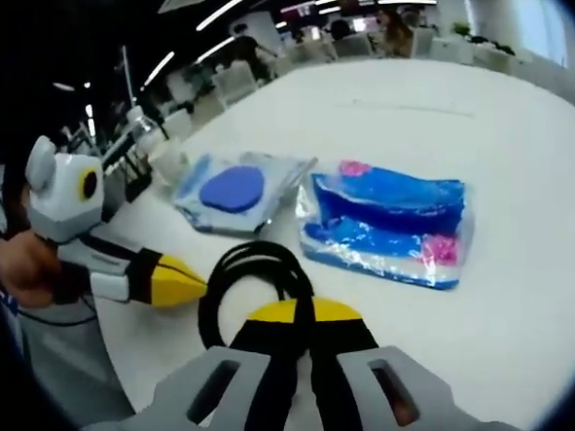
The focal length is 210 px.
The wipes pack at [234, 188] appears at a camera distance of 24.5 centimeters.
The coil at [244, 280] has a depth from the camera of 16.5 centimeters.
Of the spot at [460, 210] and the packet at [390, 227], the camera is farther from the packet at [390, 227].
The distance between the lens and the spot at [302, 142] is 28.9 centimeters.
